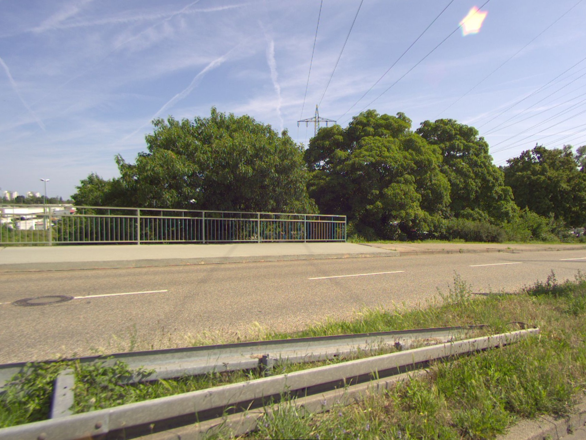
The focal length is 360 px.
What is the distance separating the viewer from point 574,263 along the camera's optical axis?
1311 centimetres

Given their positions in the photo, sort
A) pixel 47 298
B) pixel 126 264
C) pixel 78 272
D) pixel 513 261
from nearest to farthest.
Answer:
pixel 47 298, pixel 78 272, pixel 126 264, pixel 513 261

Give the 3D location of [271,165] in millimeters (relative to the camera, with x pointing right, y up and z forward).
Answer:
(-799, 1904, 13277)

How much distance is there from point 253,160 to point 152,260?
562cm

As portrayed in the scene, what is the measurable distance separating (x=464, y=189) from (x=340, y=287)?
24.7 metres

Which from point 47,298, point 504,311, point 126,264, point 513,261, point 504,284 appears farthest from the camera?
point 513,261

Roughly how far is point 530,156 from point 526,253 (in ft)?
101

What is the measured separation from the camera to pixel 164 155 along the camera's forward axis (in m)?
12.8

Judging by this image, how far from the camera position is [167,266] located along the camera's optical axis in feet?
32.8

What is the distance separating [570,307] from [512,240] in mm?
26570

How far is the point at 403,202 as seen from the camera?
23381 mm

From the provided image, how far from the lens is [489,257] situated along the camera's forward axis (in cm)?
1524

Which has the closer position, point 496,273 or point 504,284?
point 504,284

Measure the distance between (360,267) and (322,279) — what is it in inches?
111

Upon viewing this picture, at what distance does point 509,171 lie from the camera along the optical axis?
4245cm

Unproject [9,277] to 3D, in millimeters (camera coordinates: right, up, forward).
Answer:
(-6346, -1242, 8162)

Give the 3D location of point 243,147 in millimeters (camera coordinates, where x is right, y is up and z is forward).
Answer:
(-1811, 2512, 13156)

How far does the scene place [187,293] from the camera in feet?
22.4

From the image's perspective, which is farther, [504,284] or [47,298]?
[504,284]

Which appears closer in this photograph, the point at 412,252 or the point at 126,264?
the point at 126,264

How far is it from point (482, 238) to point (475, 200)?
6559 millimetres

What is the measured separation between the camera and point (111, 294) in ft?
22.3

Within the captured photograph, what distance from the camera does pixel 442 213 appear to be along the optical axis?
2840 cm
